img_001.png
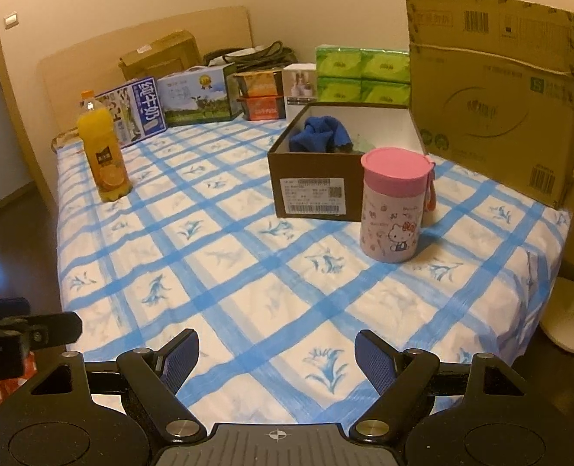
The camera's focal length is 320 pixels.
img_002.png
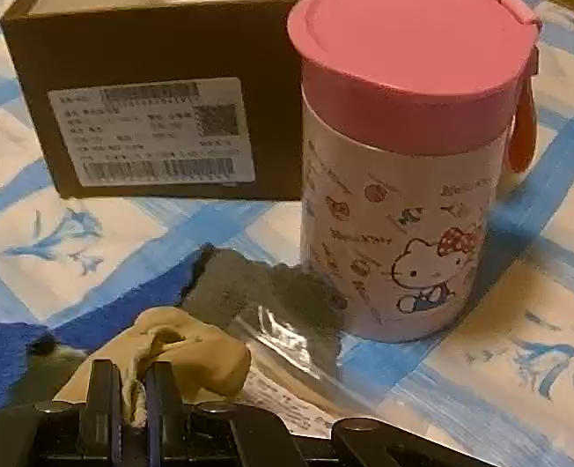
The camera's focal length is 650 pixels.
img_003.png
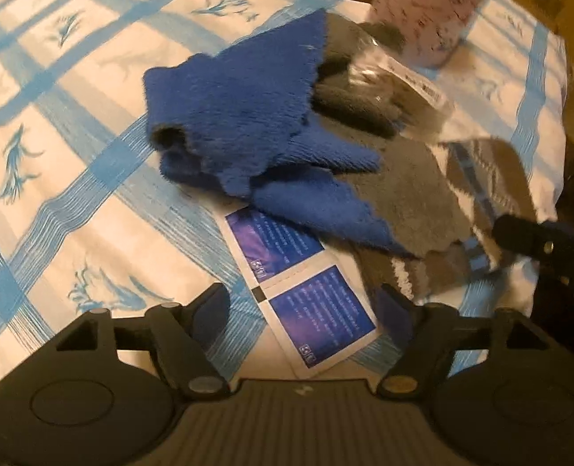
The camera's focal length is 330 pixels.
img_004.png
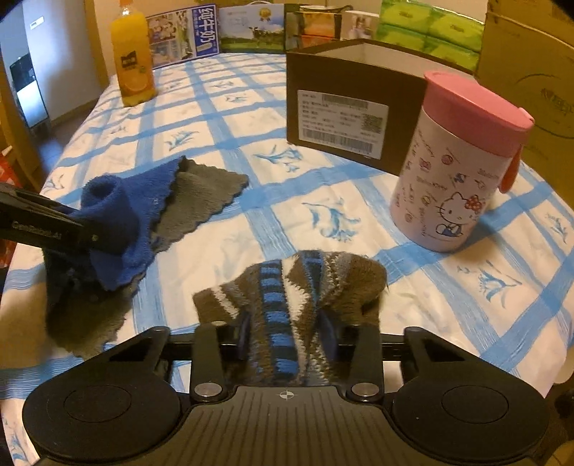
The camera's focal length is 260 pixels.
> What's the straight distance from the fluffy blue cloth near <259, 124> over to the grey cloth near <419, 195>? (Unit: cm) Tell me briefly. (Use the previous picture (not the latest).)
I'd say 9.5 cm.
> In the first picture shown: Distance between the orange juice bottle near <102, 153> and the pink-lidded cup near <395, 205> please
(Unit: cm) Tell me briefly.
Roughly 62.8 cm in a straight line.
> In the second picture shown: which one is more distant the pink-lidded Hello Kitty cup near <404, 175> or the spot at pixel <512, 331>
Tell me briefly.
The spot at pixel <512, 331> sits farther back.
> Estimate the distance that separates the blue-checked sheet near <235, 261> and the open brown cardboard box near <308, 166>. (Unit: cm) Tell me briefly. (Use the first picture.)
Roughly 18.0 cm.
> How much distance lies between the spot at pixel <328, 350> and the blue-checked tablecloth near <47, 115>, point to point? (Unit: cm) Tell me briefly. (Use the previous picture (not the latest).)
It comes to 24.2 cm.
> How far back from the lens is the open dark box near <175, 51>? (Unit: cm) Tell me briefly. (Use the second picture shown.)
The depth is 29.9 cm.
